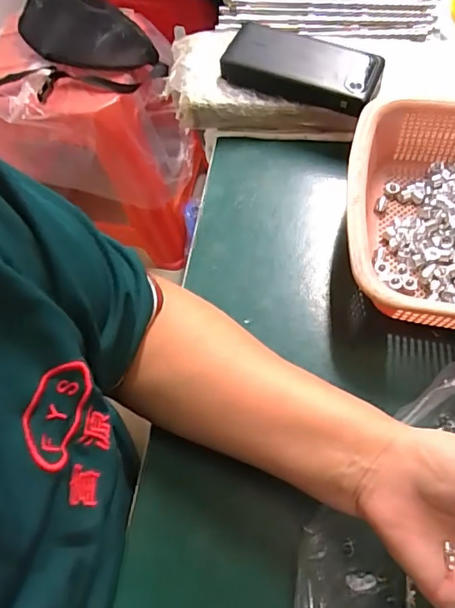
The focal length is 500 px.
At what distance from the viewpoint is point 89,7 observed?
0.911 metres

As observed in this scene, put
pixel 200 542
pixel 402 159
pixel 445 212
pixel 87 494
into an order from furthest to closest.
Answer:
pixel 402 159
pixel 445 212
pixel 200 542
pixel 87 494

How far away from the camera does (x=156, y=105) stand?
1041 millimetres

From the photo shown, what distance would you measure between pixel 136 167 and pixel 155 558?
82.8 centimetres

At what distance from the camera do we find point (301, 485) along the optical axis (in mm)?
315

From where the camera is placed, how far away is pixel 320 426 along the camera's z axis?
1.005ft

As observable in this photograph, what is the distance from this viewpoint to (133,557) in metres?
0.362

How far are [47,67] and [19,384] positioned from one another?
2.790 ft

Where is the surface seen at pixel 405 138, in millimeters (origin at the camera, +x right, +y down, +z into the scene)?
(171, -158, 451)

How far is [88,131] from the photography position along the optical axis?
0.957 meters

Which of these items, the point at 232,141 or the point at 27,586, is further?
the point at 232,141

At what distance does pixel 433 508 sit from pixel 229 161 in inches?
14.41

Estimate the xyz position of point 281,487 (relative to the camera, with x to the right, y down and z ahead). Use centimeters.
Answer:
(4.2, 13.3, 37.3)

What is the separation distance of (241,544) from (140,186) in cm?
86.2

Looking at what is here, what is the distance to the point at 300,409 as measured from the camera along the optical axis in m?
0.314

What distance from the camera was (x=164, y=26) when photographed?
1107 millimetres

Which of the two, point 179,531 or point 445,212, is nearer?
point 179,531

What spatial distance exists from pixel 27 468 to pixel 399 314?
0.939ft

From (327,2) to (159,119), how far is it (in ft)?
1.947

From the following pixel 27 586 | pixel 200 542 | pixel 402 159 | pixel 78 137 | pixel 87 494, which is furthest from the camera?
pixel 78 137

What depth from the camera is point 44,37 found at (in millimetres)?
1000

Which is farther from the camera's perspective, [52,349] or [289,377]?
[289,377]

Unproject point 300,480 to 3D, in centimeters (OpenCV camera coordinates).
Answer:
(4.7, 10.8, 31.3)
